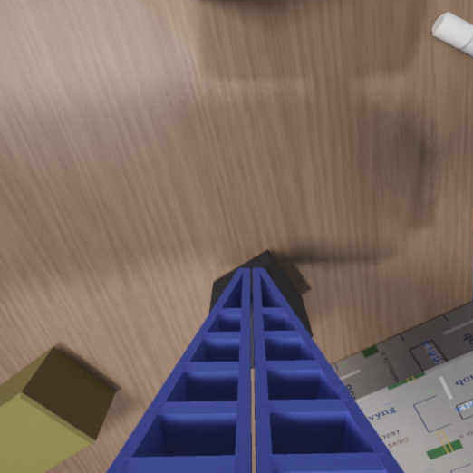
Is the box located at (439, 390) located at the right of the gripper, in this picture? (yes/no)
Yes.
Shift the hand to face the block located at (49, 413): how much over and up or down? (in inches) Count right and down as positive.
(-3.4, +2.6)
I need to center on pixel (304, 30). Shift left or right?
right
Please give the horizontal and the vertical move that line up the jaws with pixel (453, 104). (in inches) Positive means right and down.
(+3.0, -2.2)
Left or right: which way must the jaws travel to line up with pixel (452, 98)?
right
